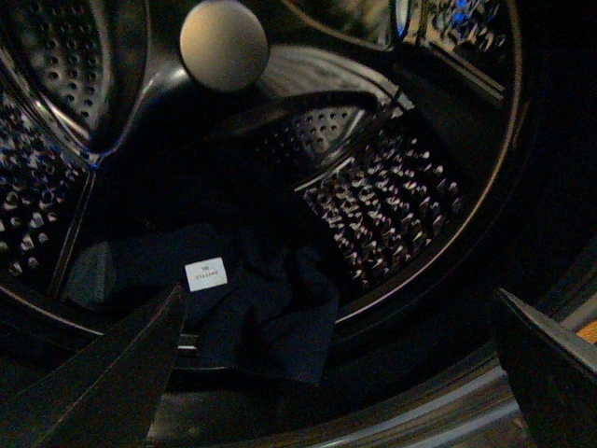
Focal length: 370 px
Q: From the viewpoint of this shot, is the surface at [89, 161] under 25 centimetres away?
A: No.
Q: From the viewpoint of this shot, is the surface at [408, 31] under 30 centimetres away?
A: No.
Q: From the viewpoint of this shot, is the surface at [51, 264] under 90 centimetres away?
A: Yes.
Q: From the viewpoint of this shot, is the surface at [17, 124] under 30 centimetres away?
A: No.
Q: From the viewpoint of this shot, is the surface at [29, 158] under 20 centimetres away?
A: No.
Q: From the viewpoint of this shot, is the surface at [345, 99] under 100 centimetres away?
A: Yes.
